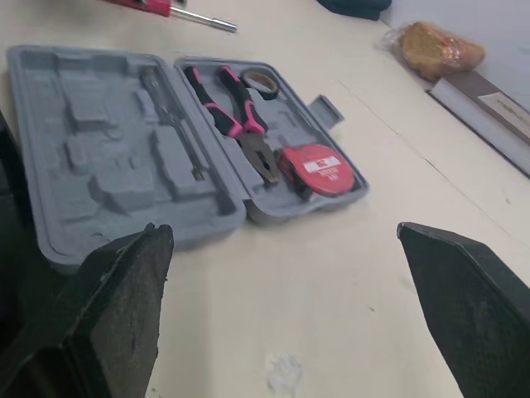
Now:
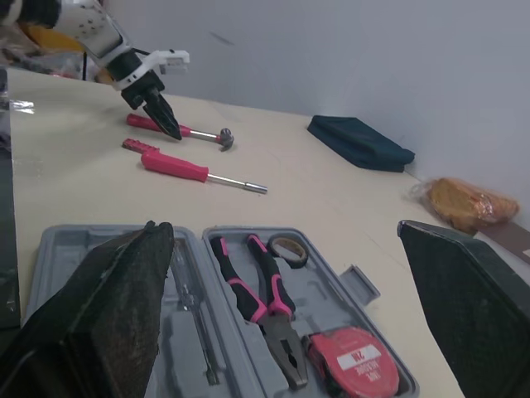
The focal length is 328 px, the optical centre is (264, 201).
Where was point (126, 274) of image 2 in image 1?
on the gripper
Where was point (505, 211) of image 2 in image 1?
[471, 58]
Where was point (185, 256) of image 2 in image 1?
[159, 81]
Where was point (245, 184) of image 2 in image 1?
[212, 20]
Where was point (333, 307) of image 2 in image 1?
[301, 131]
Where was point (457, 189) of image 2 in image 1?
[429, 34]
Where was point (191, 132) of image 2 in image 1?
out of view
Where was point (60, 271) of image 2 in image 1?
[36, 91]
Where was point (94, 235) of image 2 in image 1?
[63, 58]
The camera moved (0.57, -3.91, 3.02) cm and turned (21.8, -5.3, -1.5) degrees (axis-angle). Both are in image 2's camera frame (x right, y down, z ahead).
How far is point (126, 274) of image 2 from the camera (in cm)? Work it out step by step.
Match in image 1: it moves with the camera, so can't triangulate
Depth ≈ 6.6 cm
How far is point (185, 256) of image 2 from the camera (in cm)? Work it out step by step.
Match in image 1: (159, 81)
Lens distortion: small
Without the rotation = (159, 81) rotated by (-21.8, 5.3, 1.5) degrees = (198, 210)
Disparity in y = 210 - 256 = -46 px
Pixels from centre = 210 - 201 = 9 px
Depth = (focal length × move down - pixels from centre × move ahead) / disparity = (328 × (-3.91) - 9 × 3.02) / (-46) = (-1282.48 - 27.18) / (-46) = -1309.66 / (-46) = 28.5 cm
